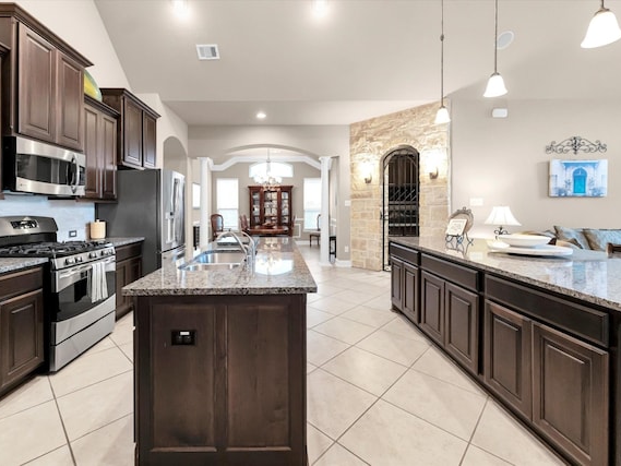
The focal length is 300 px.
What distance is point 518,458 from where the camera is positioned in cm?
146

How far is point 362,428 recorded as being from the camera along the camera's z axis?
1.64m

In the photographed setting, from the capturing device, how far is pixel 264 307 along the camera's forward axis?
1.31 m

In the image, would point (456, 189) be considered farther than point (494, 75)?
Yes

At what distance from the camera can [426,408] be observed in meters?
1.82

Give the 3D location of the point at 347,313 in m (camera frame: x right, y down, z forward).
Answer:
(0.42, 0.93, 3.48)

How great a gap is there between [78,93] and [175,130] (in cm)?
272

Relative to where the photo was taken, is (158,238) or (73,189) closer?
(73,189)

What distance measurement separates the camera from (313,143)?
618cm

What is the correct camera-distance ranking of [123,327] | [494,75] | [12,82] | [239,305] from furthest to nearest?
1. [123,327]
2. [494,75]
3. [12,82]
4. [239,305]

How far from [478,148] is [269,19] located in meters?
3.71

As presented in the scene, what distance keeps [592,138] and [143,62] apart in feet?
22.9

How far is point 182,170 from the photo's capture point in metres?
6.08

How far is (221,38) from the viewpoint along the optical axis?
3.89m

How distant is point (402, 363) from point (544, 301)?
118 centimetres

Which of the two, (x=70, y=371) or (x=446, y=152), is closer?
(x=70, y=371)

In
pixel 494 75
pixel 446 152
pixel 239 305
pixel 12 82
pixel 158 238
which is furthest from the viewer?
pixel 446 152

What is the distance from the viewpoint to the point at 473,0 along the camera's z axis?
11.7ft

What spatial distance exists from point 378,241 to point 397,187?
1.16 m

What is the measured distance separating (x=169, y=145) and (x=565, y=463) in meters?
6.37

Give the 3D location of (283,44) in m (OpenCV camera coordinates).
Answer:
(-0.38, -2.54, 4.02)

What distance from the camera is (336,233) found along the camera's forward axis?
6.47 meters

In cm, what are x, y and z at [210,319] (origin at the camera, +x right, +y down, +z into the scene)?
(-44, 38, 129)
